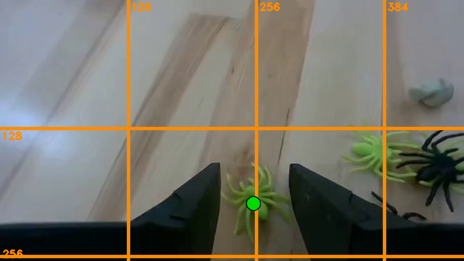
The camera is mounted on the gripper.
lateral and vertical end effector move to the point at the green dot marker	left 0.1 centimeters, down 1.1 centimeters
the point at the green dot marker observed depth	10.7 centimeters
